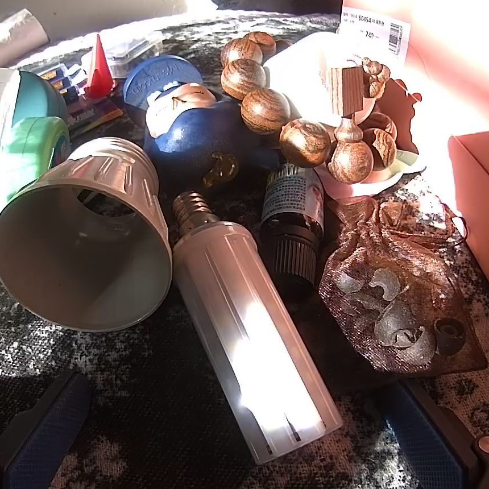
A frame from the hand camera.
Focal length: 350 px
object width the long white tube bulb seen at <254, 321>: 2.5 cm.
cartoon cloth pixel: Not found.
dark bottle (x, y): <294, 219>
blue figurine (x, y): <186, 116>
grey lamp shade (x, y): <89, 241>
